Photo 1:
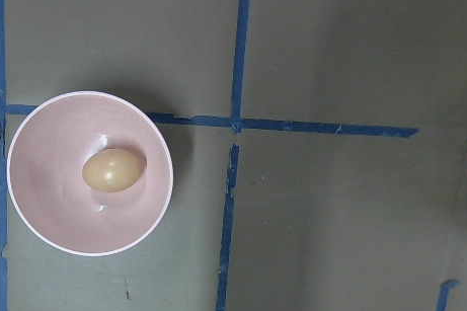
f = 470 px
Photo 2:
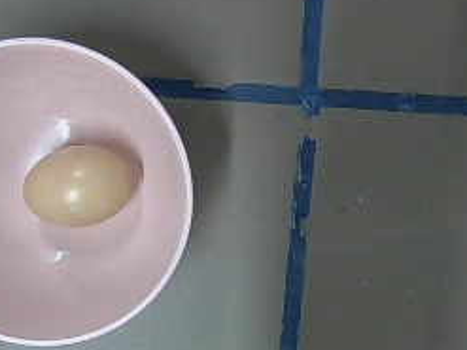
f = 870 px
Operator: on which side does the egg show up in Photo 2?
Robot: left
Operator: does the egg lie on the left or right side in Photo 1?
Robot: left
